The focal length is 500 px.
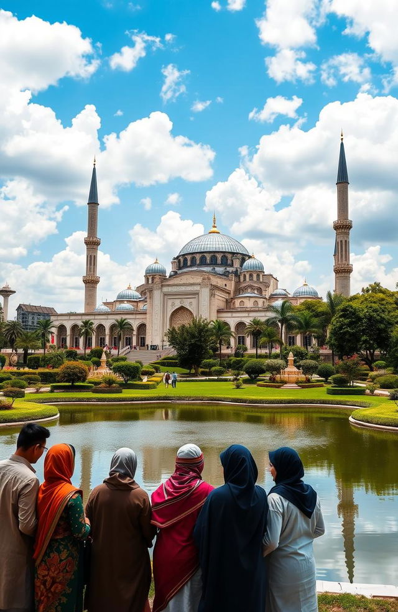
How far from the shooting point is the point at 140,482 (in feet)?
28.6

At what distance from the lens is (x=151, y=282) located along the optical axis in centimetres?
7562

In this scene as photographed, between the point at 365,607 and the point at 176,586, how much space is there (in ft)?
6.69

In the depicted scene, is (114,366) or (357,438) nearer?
(357,438)

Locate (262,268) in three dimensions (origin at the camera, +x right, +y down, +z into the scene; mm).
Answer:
(8930, -5271, 69875)

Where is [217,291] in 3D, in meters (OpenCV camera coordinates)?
(2.33, -1.79, 61.22)

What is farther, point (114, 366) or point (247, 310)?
point (247, 310)

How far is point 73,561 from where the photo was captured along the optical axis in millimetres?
3451

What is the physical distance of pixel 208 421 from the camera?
1680 centimetres

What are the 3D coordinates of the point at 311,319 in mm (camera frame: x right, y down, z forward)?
(9417, 1174, 41844)

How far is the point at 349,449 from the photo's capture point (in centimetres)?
1177

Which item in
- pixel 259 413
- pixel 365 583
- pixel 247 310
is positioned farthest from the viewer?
pixel 247 310

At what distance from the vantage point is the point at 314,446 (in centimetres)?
1212

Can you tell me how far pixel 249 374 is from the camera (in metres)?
33.8

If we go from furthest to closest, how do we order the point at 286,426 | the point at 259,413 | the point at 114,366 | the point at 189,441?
the point at 114,366, the point at 259,413, the point at 286,426, the point at 189,441

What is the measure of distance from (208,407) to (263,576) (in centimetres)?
1874

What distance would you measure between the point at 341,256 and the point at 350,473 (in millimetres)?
44717

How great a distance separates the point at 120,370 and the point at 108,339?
36341 mm

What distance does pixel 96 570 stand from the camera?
3.49 meters

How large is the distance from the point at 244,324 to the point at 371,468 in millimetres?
48281

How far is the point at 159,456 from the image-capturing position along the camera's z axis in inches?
429

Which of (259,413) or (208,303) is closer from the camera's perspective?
(259,413)

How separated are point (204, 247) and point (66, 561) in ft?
233
